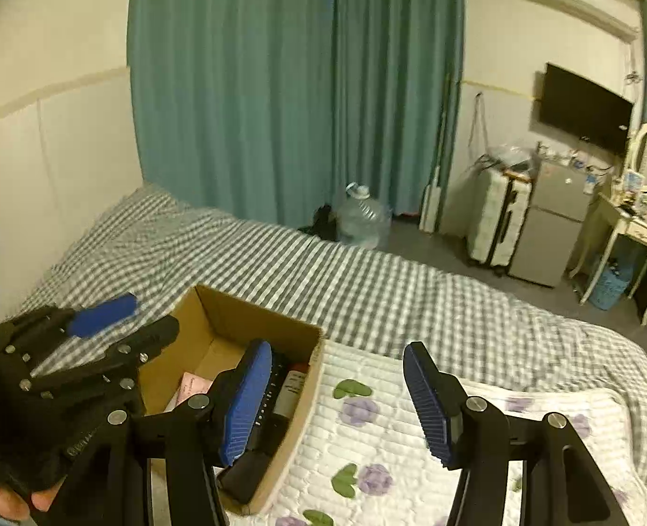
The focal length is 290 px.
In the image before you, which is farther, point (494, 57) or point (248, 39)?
point (494, 57)

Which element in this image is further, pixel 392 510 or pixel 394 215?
pixel 394 215

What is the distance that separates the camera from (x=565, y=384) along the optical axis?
30.2cm

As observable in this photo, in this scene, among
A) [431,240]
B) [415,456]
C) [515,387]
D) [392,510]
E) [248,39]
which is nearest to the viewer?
[392,510]

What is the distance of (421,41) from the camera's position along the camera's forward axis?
1.401 m

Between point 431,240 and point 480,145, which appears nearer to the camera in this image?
point 480,145

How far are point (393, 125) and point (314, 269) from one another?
5.501 feet

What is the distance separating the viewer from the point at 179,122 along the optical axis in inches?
36.90

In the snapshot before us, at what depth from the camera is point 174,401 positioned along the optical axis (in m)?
0.311

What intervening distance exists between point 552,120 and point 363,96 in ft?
4.192

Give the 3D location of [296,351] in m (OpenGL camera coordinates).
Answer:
(-0.032, -0.105, -0.336)

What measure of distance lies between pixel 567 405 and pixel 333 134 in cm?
207.6

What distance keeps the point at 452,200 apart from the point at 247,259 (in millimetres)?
1732

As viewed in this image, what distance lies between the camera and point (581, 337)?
1.180 ft

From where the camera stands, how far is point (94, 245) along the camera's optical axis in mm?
599

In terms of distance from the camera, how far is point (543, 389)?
0.991 ft

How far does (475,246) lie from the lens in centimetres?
157.0

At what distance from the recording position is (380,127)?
1.846 metres

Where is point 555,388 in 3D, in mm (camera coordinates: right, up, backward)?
(340, -184, -298)

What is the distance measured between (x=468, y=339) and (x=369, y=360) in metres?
0.153

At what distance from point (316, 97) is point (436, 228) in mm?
1259

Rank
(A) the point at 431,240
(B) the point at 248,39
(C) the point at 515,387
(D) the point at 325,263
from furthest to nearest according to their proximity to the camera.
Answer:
1. (A) the point at 431,240
2. (B) the point at 248,39
3. (D) the point at 325,263
4. (C) the point at 515,387

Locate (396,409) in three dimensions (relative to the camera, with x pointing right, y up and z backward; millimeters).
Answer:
(87, -178, -316)
